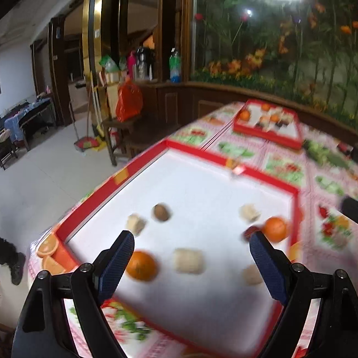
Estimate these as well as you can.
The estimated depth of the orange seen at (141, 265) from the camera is 5.7 inches.
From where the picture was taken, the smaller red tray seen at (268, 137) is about 15.6 inches away.
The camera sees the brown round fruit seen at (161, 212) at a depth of 8.0 inches.
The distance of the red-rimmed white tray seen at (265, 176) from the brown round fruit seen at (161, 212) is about 7.1 inches.
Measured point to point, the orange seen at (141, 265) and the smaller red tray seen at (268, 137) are 16.4 inches apart.
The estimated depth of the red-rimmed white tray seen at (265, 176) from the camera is 10.2 inches.
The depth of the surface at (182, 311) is 5.0 inches.
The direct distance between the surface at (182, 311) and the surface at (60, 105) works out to 147.0 inches.
